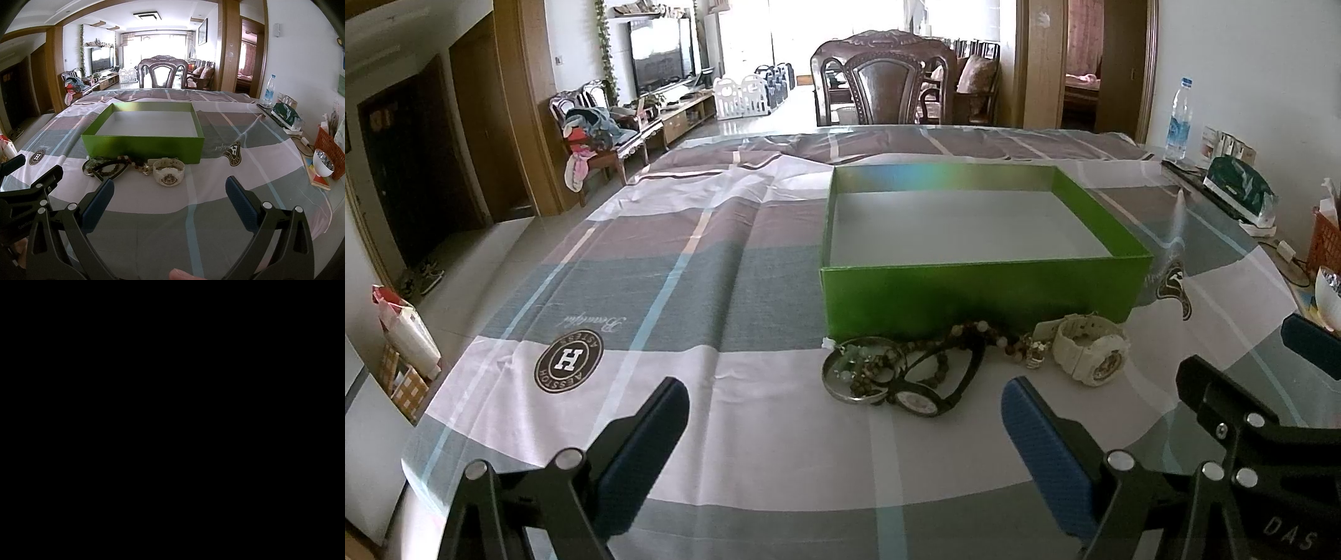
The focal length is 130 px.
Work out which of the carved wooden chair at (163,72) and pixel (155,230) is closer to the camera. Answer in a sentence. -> Pixel (155,230) is closer.
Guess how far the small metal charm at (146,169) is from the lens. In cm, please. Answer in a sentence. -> The small metal charm at (146,169) sits about 26.5 centimeters away.
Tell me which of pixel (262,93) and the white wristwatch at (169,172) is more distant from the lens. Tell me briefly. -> pixel (262,93)
